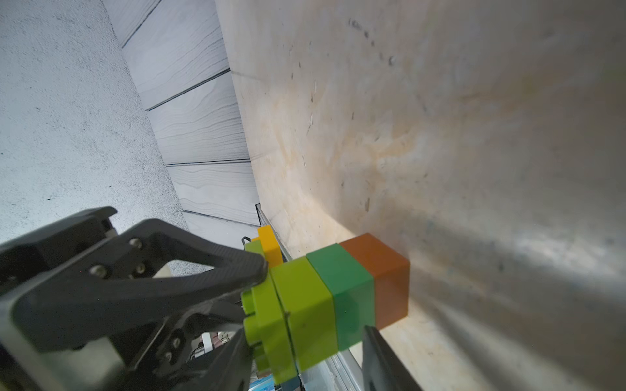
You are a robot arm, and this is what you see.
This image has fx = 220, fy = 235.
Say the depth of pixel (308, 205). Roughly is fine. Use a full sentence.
In camera coordinates, pixel (308, 205) has a depth of 20 centimeters.

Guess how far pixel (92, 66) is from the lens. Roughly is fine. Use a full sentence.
The z-distance from the camera to pixel (92, 66) is 50 centimeters.

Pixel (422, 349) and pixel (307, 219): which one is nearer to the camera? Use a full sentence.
Looking at pixel (422, 349) and pixel (307, 219), what sits nearer the lens is pixel (422, 349).

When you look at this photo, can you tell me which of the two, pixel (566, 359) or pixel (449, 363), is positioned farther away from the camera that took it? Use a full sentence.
Given pixel (566, 359) and pixel (449, 363), the farther one from the lens is pixel (449, 363).

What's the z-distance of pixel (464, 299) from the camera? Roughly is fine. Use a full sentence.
In this image, the depth of pixel (464, 299) is roughly 7 centimeters.

